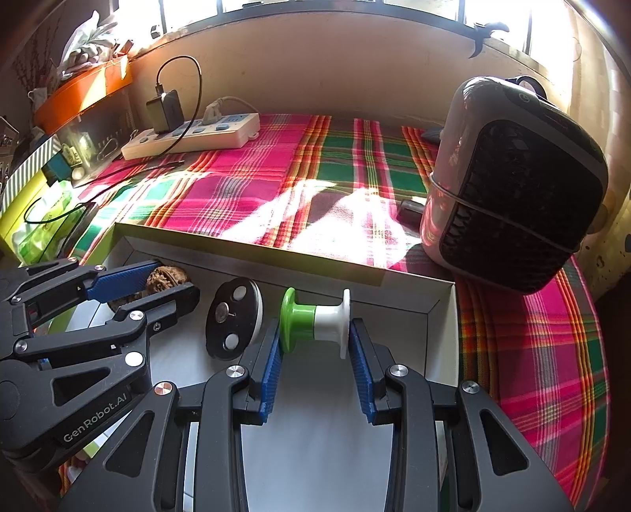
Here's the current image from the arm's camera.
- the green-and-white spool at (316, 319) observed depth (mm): 103
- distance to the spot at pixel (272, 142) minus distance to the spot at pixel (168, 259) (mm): 121
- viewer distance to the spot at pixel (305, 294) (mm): 145
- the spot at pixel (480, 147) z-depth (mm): 85
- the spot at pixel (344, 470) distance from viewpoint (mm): 85
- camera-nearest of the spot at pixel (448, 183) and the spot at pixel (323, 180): spot at pixel (448, 183)
